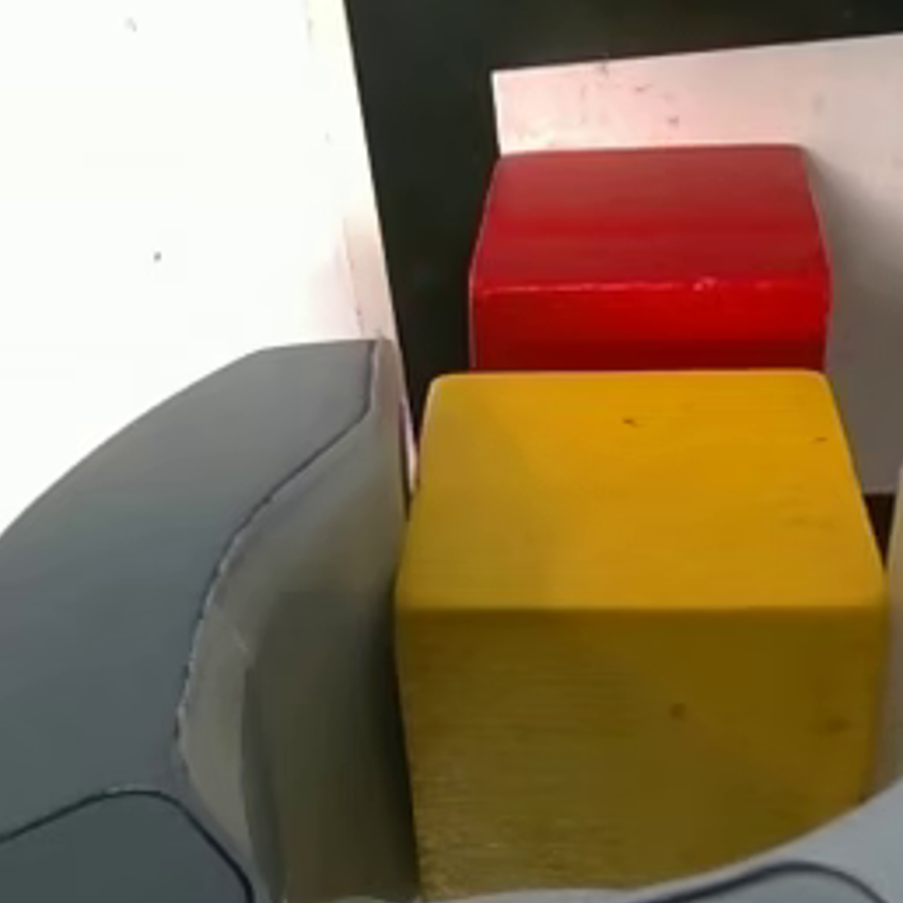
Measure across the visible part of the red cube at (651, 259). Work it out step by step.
Real size ≈ 3.9 cm
Edges: (474, 259), (824, 259)
Size in the image = 824 - 474 = 350 px
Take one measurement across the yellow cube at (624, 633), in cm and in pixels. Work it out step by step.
Real size ≈ 3.9 cm
Edges: (397, 637), (883, 630)
Size in the image = √((883 - 397)² + (637 - 630)²) = 486 px
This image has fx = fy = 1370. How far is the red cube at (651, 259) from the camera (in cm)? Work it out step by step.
Distance from the camera = focal length · real size / size in the image = 1370 · 3.9 / 350 = 15.3 cm
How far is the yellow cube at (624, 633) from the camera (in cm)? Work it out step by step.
Distance from the camera = focal length · real size / size in the image = 1370 · 3.9 / 486 = 11.0 cm
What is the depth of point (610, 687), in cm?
11.4
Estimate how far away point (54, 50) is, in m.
0.185
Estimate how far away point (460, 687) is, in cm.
11.6
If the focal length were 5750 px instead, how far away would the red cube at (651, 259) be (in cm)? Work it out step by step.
Distance from the camera = focal length · real size / size in the image = 5750 · 3.9 / 350 = 64.1 cm
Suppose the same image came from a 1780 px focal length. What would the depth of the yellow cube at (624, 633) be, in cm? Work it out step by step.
Distance from the camera = focal length · real size / size in the image = 1780 · 3.9 / 486 = 14.3 cm
